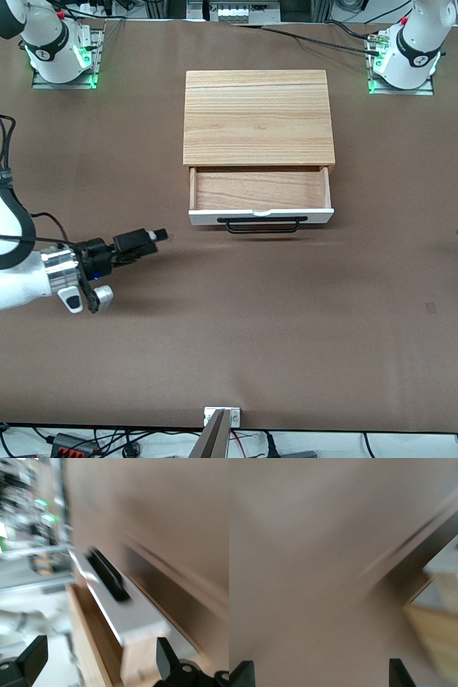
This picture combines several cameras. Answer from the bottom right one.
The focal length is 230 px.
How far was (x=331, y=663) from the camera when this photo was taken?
0.449 metres

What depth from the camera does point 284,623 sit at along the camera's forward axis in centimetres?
40.0

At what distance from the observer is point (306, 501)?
0.404m

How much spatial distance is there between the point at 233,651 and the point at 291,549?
0.194 metres

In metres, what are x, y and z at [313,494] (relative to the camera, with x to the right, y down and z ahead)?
(-0.054, -0.139, 0.409)

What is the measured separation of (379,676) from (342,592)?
0.218 meters

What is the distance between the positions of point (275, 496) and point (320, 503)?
8.1 centimetres

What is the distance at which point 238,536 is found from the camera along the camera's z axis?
0.357 meters

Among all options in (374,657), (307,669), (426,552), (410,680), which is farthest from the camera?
(426,552)

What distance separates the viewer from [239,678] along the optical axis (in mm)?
127

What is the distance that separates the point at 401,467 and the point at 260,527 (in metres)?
0.327

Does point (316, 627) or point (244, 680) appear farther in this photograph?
point (316, 627)

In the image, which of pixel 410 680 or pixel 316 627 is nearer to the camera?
pixel 410 680

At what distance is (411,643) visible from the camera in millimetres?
547

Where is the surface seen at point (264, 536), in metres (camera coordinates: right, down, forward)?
(-0.131, -0.058, 0.375)

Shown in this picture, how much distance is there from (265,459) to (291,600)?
238 mm

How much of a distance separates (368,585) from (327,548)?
119 millimetres

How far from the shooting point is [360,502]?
1.491 feet

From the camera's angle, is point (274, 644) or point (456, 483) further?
point (456, 483)

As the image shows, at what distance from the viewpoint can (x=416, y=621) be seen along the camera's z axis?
1.740ft

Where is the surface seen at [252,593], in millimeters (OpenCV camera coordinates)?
(-151, 35, 372)

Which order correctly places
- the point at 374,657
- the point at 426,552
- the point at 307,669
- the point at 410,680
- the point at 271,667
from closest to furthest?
the point at 410,680 → the point at 271,667 → the point at 307,669 → the point at 374,657 → the point at 426,552

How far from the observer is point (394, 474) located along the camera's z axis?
1.607 feet
